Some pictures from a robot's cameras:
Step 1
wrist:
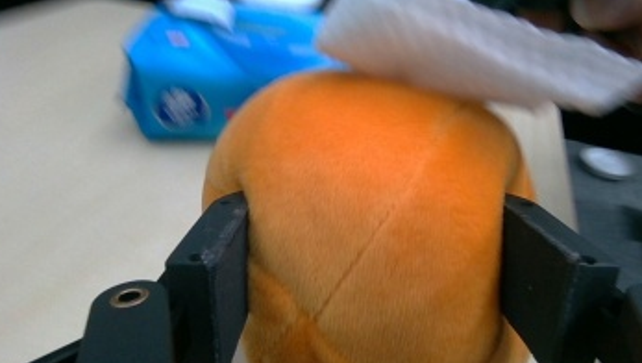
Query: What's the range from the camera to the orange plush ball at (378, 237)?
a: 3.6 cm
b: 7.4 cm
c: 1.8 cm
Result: b
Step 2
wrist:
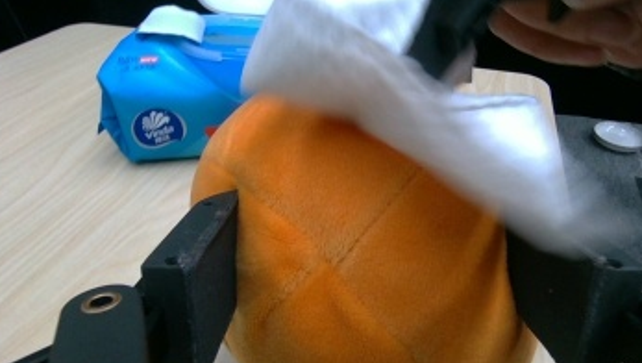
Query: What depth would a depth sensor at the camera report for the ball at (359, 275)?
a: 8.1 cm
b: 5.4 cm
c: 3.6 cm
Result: a
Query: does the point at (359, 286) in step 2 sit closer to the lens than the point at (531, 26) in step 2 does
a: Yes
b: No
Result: a
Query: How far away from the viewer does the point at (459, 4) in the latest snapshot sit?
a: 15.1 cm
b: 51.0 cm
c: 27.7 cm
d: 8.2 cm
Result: d
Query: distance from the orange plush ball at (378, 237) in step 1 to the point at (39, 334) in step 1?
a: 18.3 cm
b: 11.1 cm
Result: a
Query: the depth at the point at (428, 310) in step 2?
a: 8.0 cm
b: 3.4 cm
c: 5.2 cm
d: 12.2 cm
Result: a
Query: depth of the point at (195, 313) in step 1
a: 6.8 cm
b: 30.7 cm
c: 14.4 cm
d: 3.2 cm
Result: a
